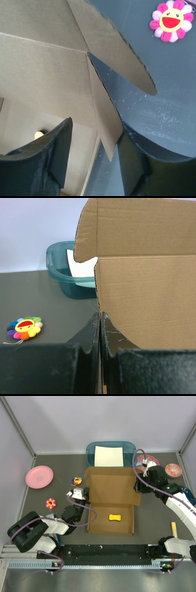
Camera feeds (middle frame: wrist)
Question: What's the depth of the box at (163,300) in this frame? In m, please.
Answer: 0.199

Question: How far back is pixel (61,270) relative to pixel (13,333), as seen by the camera? In m, please.
Answer: 0.195

Question: Depth to pixel (64,262), please. In m, please.
Answer: 0.540

Question: Of pixel (12,214) and pixel (149,309), which lies nearer to the camera?
Answer: pixel (149,309)

Question: In this image, which is closer: pixel (192,298) or pixel (113,235)?
Answer: pixel (113,235)

Question: how far is it pixel (64,262) to the box at (163,300)
In m, please.
Answer: 0.411

